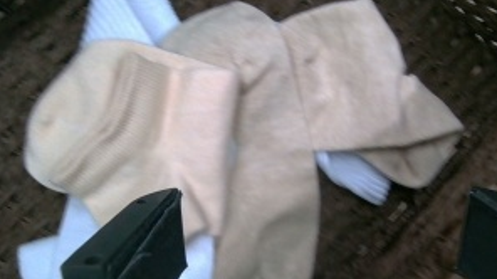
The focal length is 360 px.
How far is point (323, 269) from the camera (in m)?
0.211
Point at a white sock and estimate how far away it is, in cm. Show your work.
Position in the image: (345, 167)
Edge pixels: (316, 152), (386, 191)
Apparent size = √((386 - 316)² + (191 - 152)²) = 80 px
Actual size ≈ 4.7 cm
Distance from the camera = focal length × actual size / apparent size = 360 × 4.7 / 80 = 21.1 cm
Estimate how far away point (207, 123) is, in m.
0.175
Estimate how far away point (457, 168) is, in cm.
21.2
